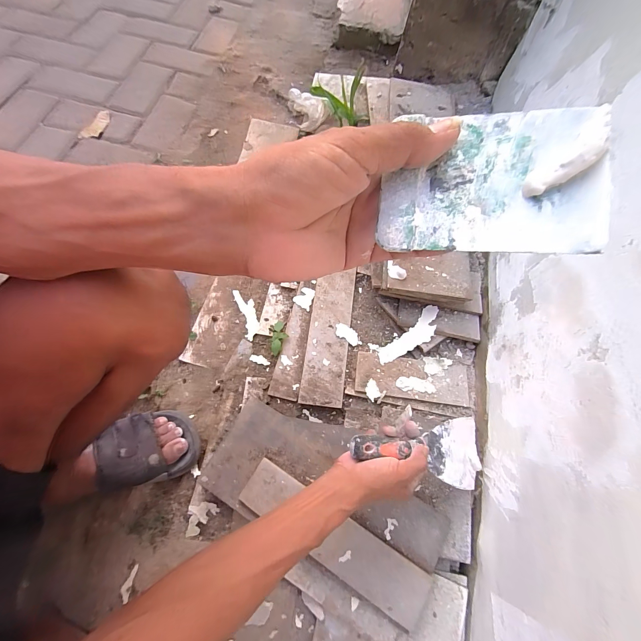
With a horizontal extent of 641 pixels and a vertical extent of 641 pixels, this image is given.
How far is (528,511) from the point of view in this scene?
0.365 metres

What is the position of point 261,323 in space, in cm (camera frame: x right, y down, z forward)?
(-11.5, 0.6, 60.2)

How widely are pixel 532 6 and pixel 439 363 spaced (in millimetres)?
782

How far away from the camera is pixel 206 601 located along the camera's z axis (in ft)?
0.874

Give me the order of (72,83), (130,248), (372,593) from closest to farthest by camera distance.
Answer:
(130,248), (372,593), (72,83)

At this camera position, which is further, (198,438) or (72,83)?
(72,83)

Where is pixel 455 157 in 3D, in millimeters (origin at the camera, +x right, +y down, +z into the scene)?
(73, -88, 167)

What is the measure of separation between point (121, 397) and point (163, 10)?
1370 millimetres

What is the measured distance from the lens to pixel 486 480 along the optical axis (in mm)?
450

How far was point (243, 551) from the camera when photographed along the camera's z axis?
0.302m

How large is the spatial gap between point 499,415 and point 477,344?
15.2cm

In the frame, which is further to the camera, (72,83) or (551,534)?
(72,83)

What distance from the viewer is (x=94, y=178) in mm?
165

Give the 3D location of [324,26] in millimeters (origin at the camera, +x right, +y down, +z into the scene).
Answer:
(11, -931, 995)

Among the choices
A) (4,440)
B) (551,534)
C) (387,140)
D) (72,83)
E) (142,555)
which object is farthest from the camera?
(72,83)

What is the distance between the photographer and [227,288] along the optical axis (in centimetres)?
64.0

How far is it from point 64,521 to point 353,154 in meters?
0.610

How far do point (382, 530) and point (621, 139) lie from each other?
581 mm

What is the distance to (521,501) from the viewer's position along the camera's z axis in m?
0.380

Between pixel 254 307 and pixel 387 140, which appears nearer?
pixel 387 140

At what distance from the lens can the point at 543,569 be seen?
32.5 cm

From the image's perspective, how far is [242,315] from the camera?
0.612 metres

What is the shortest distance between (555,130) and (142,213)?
21.5 centimetres
